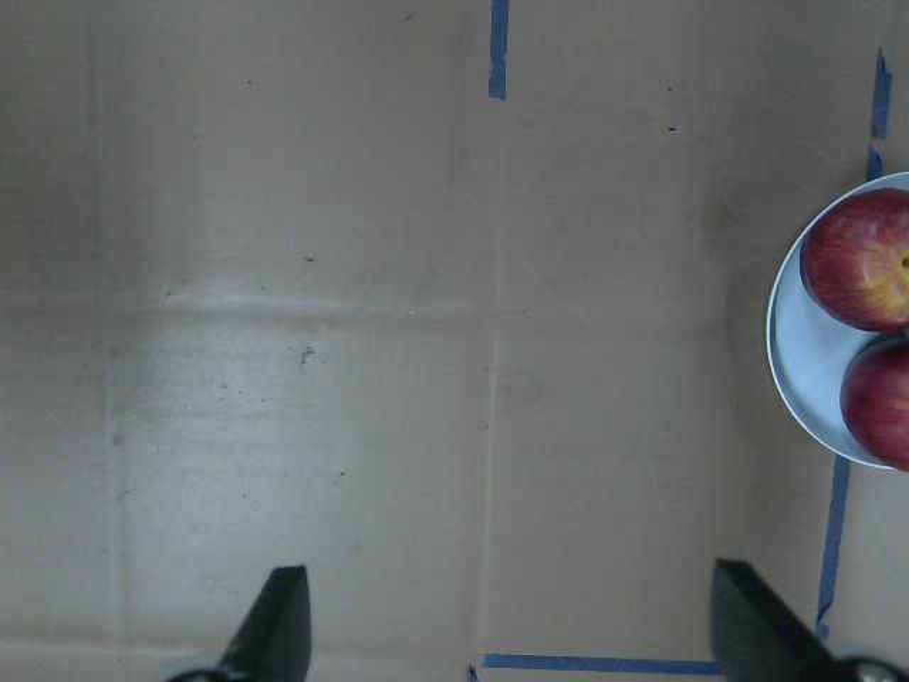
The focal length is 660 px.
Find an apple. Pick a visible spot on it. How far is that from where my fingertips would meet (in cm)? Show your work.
Where the fingertips would meet: pixel (506, 580), depth: about 16.0 cm
Apple: pixel (854, 255), depth: about 35.0 cm
Ahead = object depth - fingertip depth = 35.0 - 16.0 = 19.0 cm
Right of the fingertips: about 19.9 cm
Down from the fingertips: about -10.5 cm
Distance = sqrt(ahead^2 + right^2 + down^2) = sqrt(19.0^2 + 19.9^2 + (-10.5)^2) = 29.4 cm
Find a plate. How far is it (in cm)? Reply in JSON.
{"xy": [813, 348], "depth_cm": 41.6}
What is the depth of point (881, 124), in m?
0.404
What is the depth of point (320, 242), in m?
0.417
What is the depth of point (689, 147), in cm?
40.7
